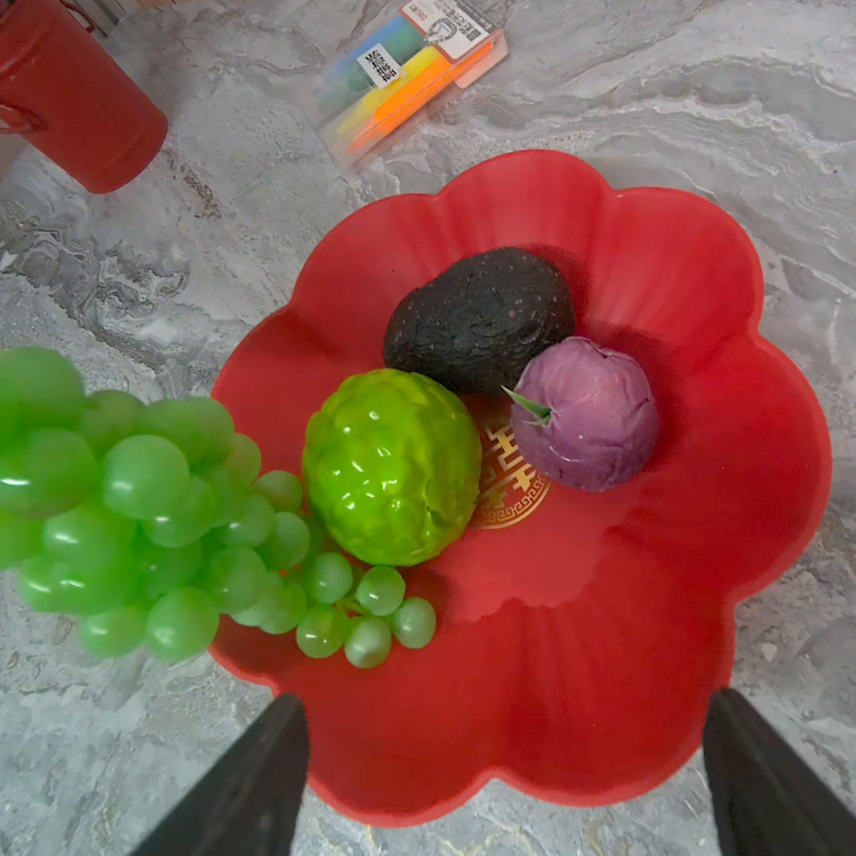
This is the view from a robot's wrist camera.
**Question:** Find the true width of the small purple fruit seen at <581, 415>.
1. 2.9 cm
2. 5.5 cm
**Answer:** 2.

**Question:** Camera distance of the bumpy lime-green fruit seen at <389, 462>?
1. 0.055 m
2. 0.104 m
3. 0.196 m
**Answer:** 3.

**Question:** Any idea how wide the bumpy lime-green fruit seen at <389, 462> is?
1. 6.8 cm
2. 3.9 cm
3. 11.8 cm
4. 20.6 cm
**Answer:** 1.

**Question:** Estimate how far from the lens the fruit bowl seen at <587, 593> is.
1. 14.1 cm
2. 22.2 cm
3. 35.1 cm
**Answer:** 2.

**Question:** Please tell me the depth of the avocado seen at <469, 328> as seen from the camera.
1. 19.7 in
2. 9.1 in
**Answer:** 2.

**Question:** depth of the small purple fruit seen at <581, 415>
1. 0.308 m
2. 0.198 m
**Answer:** 2.

